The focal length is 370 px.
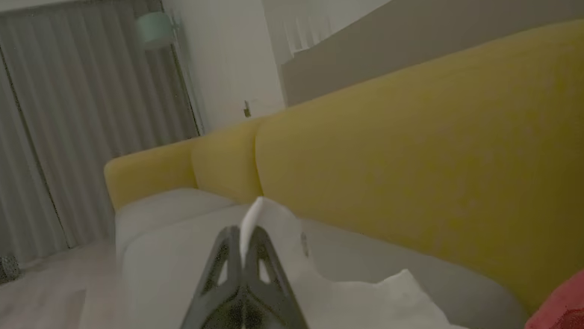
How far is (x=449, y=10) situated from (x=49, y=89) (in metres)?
3.168

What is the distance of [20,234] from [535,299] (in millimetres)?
3494

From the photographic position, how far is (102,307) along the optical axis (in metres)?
1.558

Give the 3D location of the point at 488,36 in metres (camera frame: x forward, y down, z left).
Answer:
(0.901, -0.281, -0.432)

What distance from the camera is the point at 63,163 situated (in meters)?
2.978

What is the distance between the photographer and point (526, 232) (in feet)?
1.846

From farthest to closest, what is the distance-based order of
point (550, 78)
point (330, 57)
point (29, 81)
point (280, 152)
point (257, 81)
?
point (29, 81) → point (257, 81) → point (330, 57) → point (280, 152) → point (550, 78)

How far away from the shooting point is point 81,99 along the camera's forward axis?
10.085 ft

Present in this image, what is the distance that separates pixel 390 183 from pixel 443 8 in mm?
486

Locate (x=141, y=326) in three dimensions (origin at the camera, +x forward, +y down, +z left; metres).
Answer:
(0.595, 0.287, 0.266)

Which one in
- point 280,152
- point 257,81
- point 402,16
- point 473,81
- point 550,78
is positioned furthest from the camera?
point 257,81

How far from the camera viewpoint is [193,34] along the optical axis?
2842 millimetres

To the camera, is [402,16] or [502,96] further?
[402,16]

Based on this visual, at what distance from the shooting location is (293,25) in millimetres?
1841

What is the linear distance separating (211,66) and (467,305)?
8.125 feet

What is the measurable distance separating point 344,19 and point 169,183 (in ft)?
5.116

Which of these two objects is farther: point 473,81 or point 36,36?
point 36,36

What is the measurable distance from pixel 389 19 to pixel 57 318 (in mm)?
1830

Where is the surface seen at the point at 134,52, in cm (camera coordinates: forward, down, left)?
(330.4, -102.8, 144.5)

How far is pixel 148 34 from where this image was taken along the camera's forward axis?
2.848 meters

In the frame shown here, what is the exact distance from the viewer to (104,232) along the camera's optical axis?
3.123 m

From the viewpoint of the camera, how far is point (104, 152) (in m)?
3.150

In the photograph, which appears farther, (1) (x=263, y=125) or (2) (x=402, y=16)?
(1) (x=263, y=125)
